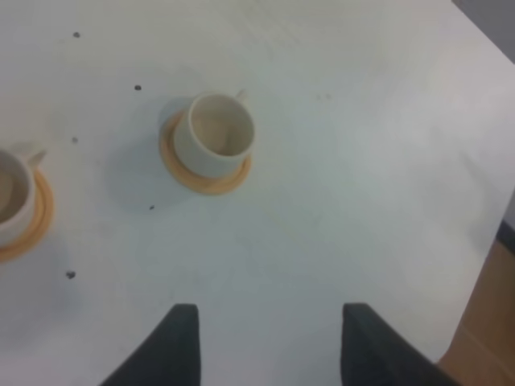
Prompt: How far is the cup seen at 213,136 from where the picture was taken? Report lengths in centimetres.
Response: I'd estimate 38.6 centimetres.

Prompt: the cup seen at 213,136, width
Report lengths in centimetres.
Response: Looks like 6.2 centimetres.

